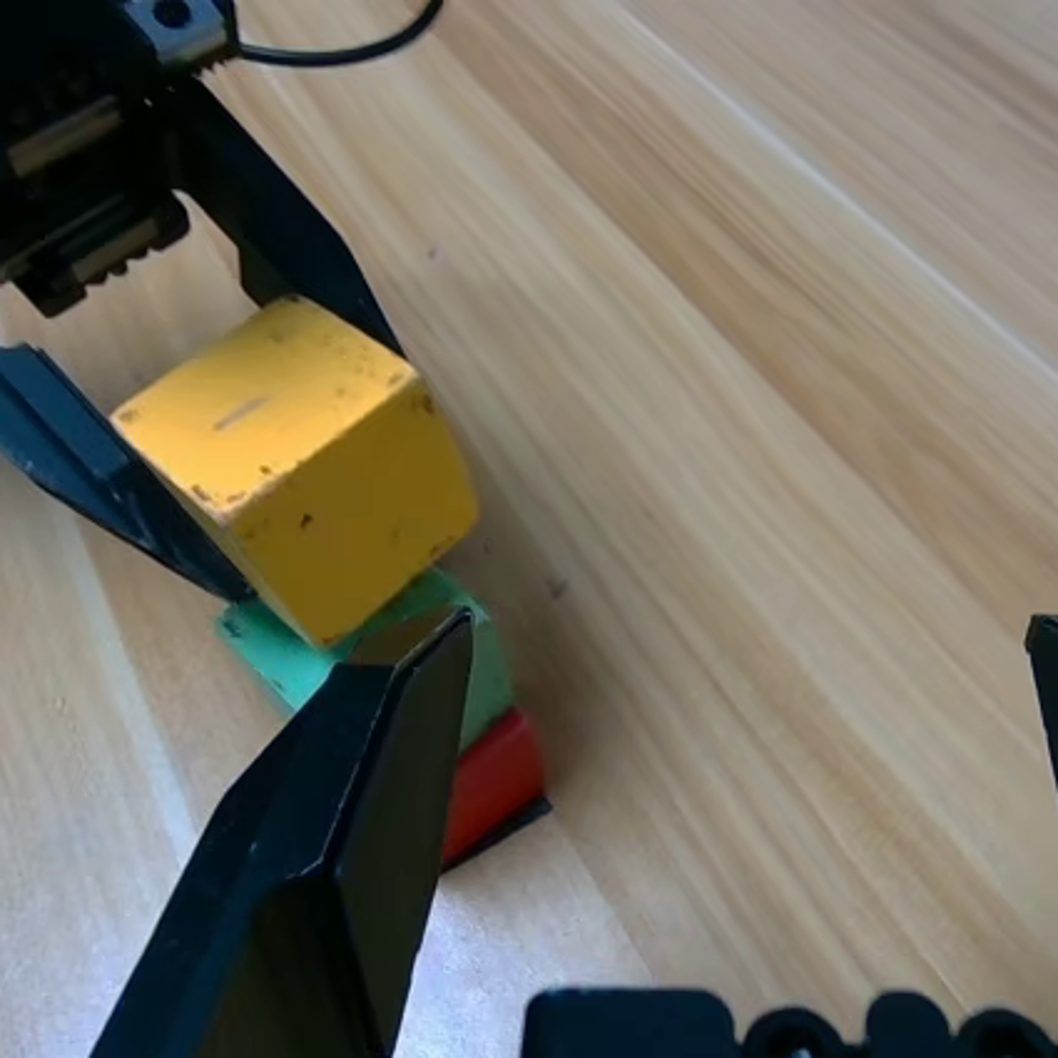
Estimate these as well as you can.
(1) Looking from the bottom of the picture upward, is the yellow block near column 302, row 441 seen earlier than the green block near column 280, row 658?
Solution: no
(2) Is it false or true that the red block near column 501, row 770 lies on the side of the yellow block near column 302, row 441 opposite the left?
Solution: true
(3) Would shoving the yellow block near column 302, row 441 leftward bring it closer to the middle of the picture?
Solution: no
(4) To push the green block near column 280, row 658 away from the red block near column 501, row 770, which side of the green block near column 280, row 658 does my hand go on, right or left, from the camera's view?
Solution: right
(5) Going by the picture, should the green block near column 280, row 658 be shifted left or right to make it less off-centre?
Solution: right
